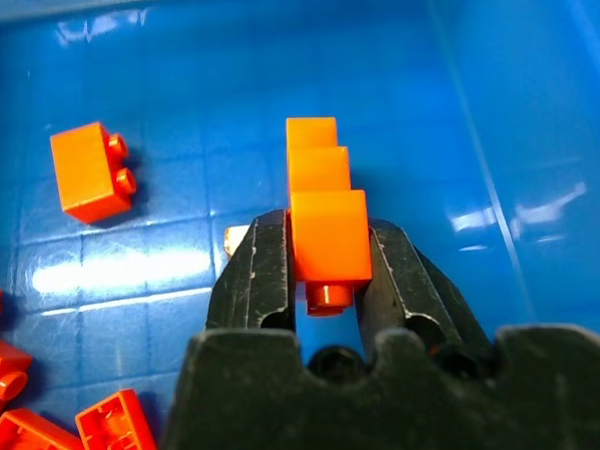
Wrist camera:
Operator: Distance of the orange brick located at (328, 236) from camera < 4 centimeters? Write 1 for yes and 0 for no.
Robot: 0
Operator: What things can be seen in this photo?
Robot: There are several orange toy bricks, a small pale object partly hidden, a blue surface and a dark gripper.
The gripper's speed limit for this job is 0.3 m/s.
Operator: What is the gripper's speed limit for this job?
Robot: The gripper's speed limit is 0.3 m/s.
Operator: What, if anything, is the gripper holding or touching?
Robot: The gripper is holding an orange piece with a stepped shape and a stud between its jaws.
Operator: Give the depth of the spot at pixel (27, 297) relative to the camera. Answer in cm. Leave out the unit.
Robot: 13.7
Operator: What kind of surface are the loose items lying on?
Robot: A shiny blue surface
Operator: Estimate the true distance between the orange brick located at (328, 236) and the spot at pixel (293, 181). Answer in cm. Leave out the unit.
Robot: 2.4
